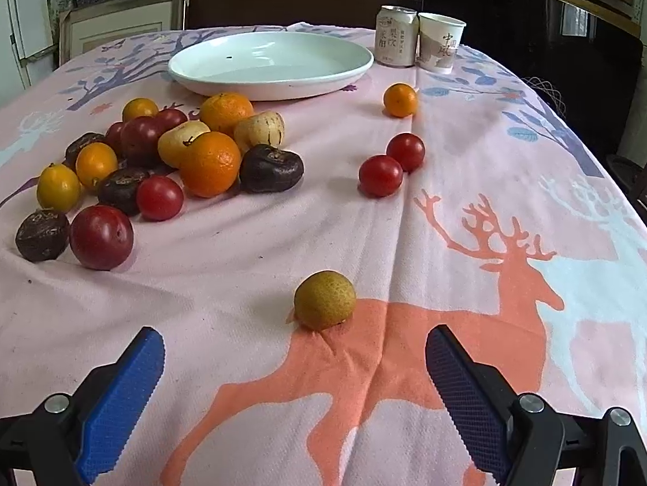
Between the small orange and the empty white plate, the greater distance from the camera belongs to the empty white plate.
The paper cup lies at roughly forty-three centimetres from the camera.
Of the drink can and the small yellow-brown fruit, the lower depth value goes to the small yellow-brown fruit.
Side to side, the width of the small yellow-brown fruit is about three centimetres.
